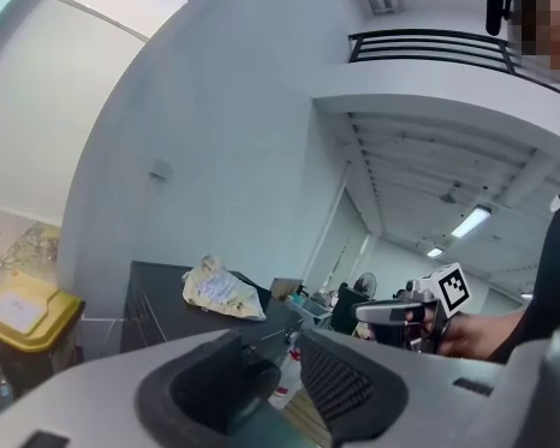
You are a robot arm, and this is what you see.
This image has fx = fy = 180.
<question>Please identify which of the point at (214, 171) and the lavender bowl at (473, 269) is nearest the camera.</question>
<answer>I'd need a view that shows the lavender bowl, and this one doesn't.</answer>
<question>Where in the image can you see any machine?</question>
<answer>(161, 298)</answer>
